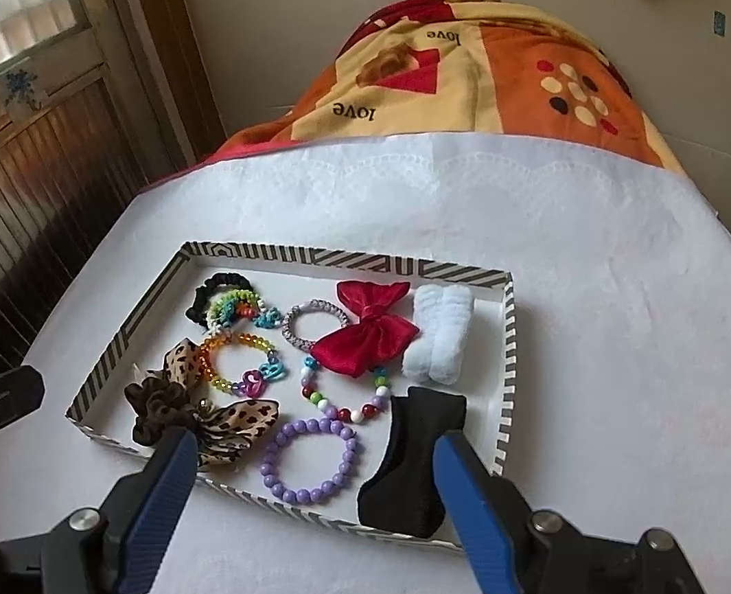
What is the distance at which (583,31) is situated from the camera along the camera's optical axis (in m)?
0.54

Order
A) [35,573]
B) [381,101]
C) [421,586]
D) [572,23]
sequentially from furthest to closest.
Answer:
1. [572,23]
2. [381,101]
3. [421,586]
4. [35,573]

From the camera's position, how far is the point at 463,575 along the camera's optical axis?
0.700 ft

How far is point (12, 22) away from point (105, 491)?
0.62m

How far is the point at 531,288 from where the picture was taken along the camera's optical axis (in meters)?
0.38

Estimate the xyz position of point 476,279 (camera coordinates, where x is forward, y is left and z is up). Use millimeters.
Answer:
(355, -96, 16)

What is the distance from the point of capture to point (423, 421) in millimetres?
262

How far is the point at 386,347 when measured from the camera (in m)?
0.32

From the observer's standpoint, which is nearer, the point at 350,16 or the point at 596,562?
the point at 596,562

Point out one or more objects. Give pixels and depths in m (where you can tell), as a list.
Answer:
- striped-rim tray (508, 351): 0.300 m
- white scrunchie (438, 331): 0.305 m
- leopard bow scrunchie (187, 406): 0.290 m
- black clip (414, 468): 0.231 m
- purple bead bracelet (311, 461)
- red bow (366, 331): 0.330 m

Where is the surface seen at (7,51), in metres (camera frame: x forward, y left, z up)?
(0.342, 0.470, 0.358)

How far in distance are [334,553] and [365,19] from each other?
763 mm

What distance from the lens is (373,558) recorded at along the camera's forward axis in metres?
0.23

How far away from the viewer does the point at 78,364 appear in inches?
13.74

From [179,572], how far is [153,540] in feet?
0.69

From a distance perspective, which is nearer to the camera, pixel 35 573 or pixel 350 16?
pixel 35 573

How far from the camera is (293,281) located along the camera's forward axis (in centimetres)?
40.4

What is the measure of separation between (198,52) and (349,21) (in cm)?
31.7
